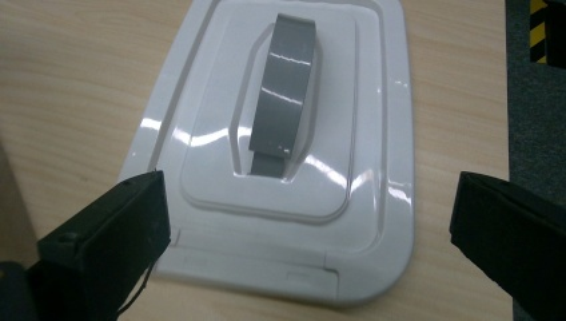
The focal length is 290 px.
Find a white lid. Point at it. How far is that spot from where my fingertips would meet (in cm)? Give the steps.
Where the fingertips would meet: pixel (305, 177), depth ≈ 11.2 cm
White lid: pixel (280, 154), depth ≈ 15.7 cm
Ahead = object depth - fingertip depth = 15.7 - 11.2 = 4.5 cm
Right of the fingertips ≈ -1.0 cm
Down from the fingertips ≈ -1.0 cm
Total distance = sqrt(ahead^2 + right^2 + down^2) = sqrt(4.5^2 + (-1.0)^2 + (-1.0)^2) = 4.7 cm
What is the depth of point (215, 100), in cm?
19.3
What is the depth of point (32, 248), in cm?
16.4
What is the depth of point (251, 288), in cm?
14.7
